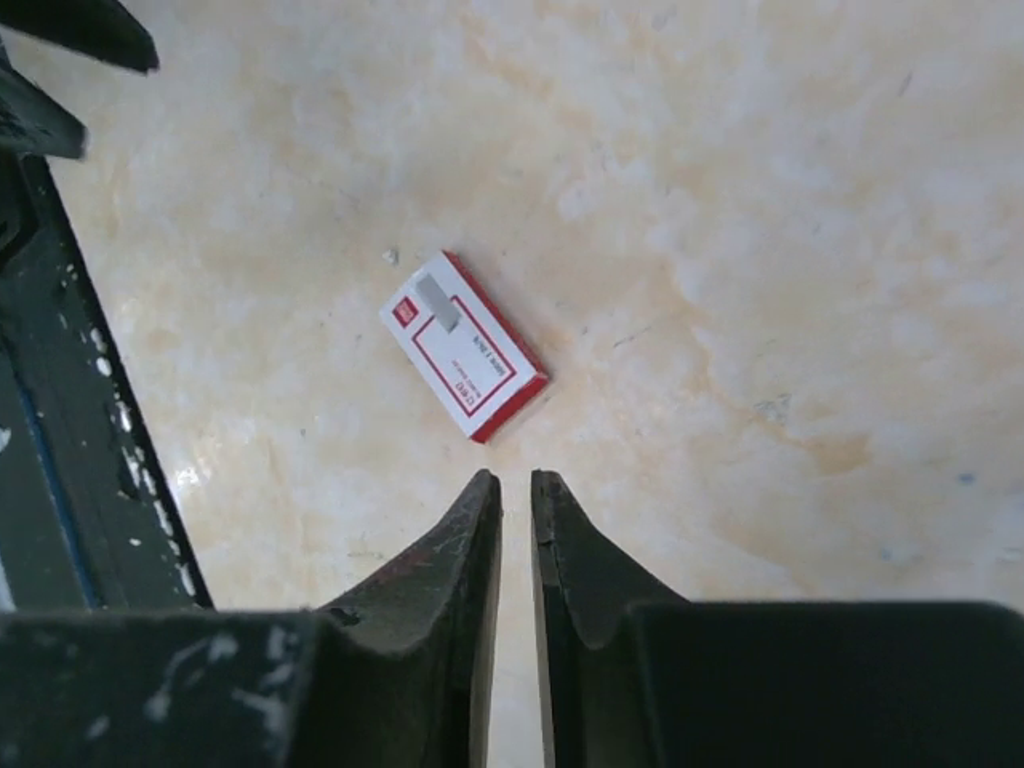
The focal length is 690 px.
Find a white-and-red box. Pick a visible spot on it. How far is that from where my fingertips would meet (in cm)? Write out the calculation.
Where the fingertips would meet: pixel (518, 484), depth ≈ 14.9 cm
White-and-red box: pixel (477, 364), depth ≈ 27.1 cm
Forward = object depth − fingertip depth = 27.1 − 14.9 = 12.2 cm
Right of the fingertips ≈ -1.9 cm
Down from the fingertips ≈ -3.0 cm
Distance = √(forward² + right² + down²) = √(12.2² + (-1.9)² + (-3.0)²) = 12.7 cm
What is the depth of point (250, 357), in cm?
33.0
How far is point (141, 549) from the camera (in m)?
0.347
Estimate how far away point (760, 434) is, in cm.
24.1
